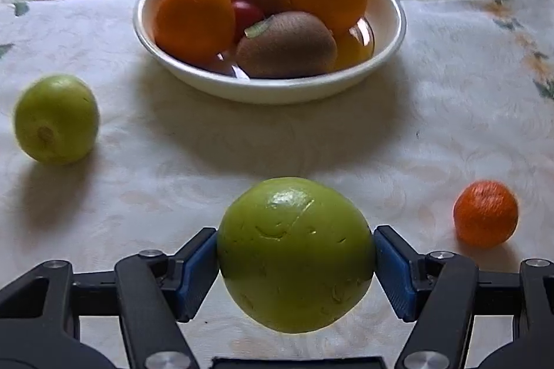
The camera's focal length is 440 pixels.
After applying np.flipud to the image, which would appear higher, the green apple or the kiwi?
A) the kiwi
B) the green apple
B
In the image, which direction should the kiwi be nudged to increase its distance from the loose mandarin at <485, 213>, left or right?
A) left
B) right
A
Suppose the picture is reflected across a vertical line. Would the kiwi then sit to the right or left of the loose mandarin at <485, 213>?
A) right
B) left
A
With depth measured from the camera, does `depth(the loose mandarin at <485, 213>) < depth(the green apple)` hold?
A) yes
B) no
B
